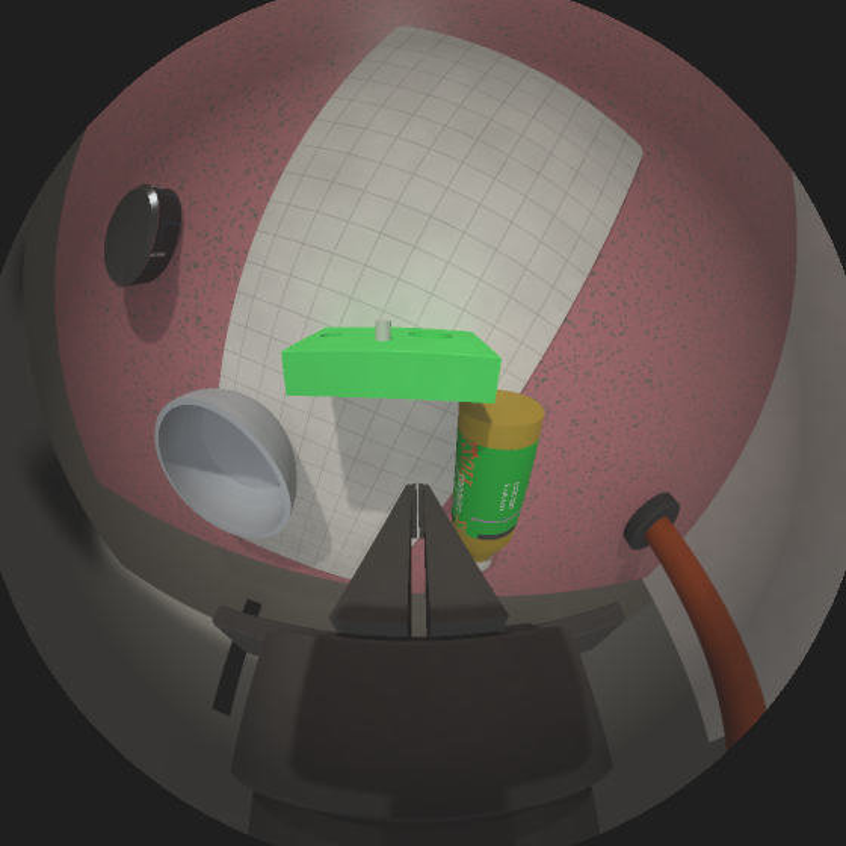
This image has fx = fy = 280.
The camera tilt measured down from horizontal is 62°.
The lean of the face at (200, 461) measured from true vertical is 27°.
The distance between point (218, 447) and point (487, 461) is 22.6 centimeters.
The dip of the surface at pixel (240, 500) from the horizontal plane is 66°.
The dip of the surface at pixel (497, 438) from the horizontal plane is 18°.
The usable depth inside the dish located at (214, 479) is 4.5 centimeters.
